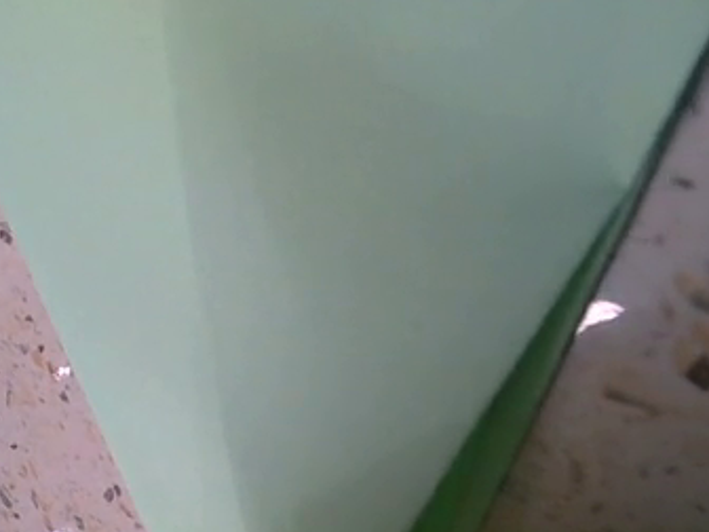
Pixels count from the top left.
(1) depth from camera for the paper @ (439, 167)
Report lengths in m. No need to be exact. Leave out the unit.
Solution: 0.06
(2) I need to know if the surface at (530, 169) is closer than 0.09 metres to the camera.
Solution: Yes.
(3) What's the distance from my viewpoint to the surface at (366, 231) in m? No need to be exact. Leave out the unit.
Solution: 0.06
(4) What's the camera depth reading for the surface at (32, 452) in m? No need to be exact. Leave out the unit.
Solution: 0.11
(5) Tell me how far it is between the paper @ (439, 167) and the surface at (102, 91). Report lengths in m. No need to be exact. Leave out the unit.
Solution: 0.04
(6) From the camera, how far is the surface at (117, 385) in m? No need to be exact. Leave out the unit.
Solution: 0.09
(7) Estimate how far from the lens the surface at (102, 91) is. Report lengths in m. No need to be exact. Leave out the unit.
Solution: 0.08
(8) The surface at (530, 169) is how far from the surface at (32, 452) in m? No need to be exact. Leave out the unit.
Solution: 0.09
